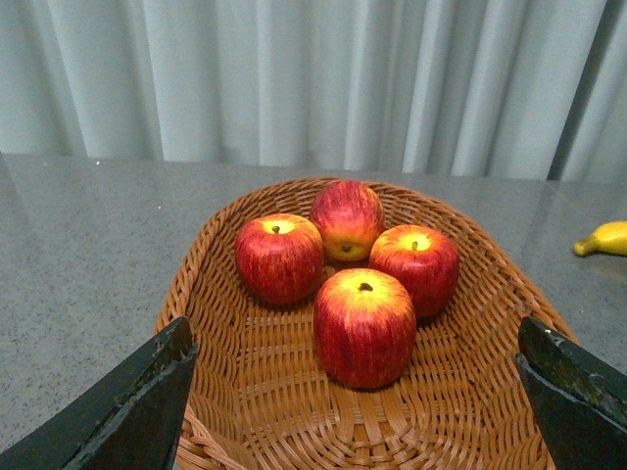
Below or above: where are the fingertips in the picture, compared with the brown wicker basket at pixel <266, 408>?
above
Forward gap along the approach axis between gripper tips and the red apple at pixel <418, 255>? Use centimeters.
16.1 centimeters
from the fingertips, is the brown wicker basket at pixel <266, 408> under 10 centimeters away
no
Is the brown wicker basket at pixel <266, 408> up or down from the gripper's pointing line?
down
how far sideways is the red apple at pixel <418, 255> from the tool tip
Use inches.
right by 2.6 inches
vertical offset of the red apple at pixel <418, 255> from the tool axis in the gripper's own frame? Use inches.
down by 3.2 inches
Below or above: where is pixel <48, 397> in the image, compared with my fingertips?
below
